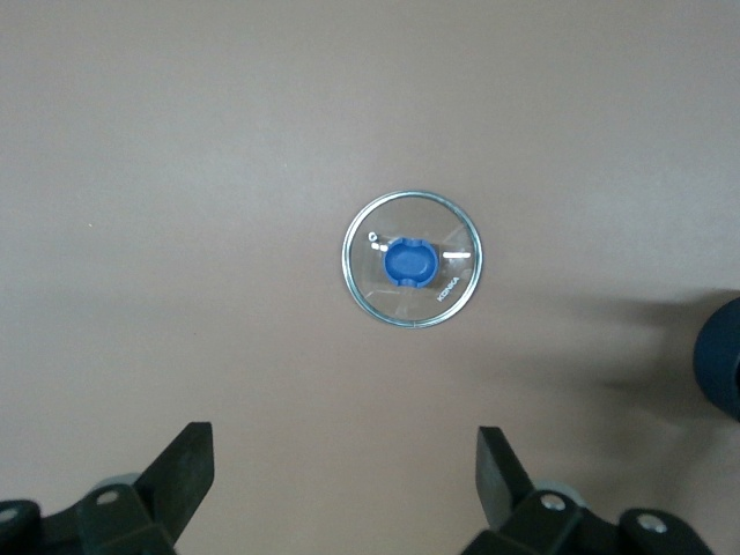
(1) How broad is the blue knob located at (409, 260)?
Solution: Roughly 62 mm.
